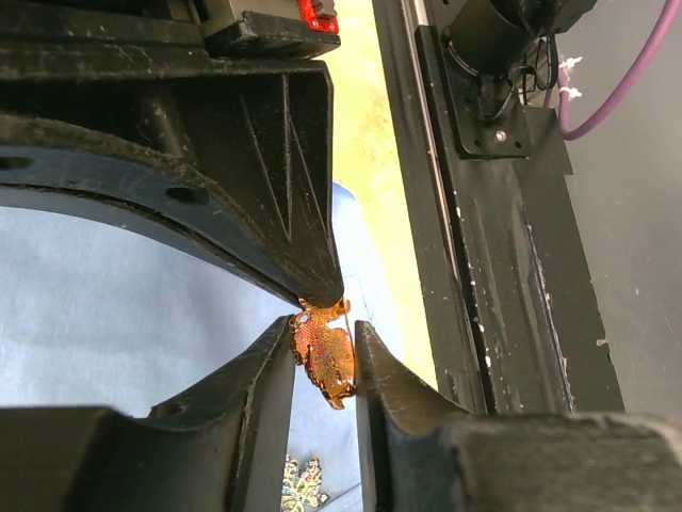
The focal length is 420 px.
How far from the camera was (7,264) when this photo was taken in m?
0.223

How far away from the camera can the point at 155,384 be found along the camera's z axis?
0.749 ft

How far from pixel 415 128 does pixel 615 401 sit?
0.264 metres

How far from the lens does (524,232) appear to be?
1.097 feet

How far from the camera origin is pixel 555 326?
318 mm

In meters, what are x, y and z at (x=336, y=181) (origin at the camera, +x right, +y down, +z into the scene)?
(-0.008, -0.056, 0.302)

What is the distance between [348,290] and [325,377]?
145mm

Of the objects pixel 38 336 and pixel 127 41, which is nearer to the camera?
pixel 127 41

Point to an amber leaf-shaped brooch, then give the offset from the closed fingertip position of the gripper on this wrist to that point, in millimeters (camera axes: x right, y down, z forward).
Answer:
[325,357], offset (1, 8, -10)

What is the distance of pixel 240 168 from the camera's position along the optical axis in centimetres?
11.2

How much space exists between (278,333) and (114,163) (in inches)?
2.72

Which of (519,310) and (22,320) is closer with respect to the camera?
(22,320)

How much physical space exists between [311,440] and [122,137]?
210 millimetres

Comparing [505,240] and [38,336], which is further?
[505,240]

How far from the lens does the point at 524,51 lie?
1.084 feet

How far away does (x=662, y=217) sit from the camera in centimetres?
38.2

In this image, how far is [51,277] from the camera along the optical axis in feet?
0.747

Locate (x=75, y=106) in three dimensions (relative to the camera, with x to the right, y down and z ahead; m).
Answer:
(-0.049, -0.027, 0.073)
